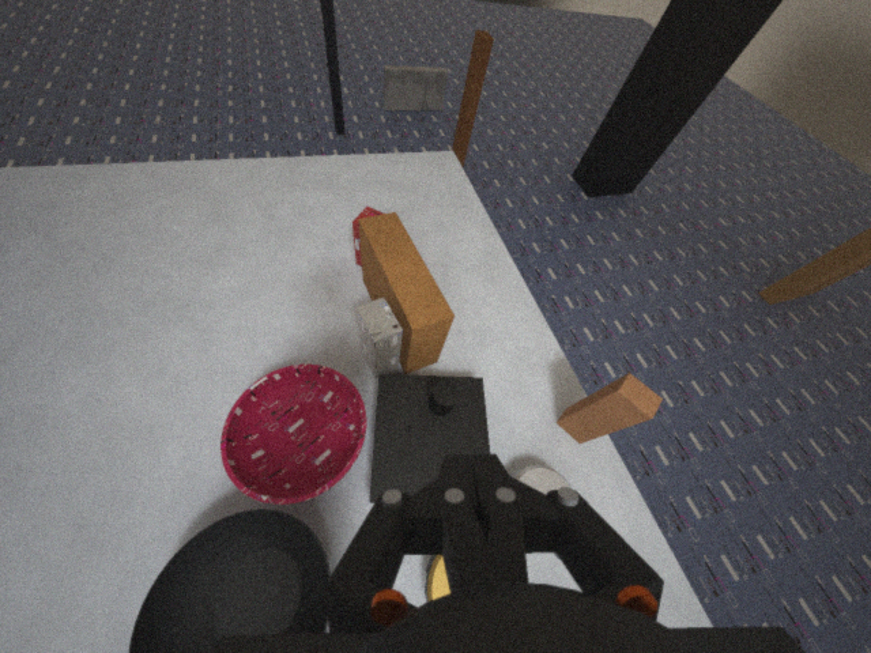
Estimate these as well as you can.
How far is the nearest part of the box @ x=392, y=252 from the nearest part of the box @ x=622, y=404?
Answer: 19 centimetres.
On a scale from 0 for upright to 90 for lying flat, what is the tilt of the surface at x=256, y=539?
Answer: 49°.
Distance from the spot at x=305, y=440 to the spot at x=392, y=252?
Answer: 25 centimetres.
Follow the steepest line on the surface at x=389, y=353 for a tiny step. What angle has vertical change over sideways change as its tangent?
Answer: 90°.
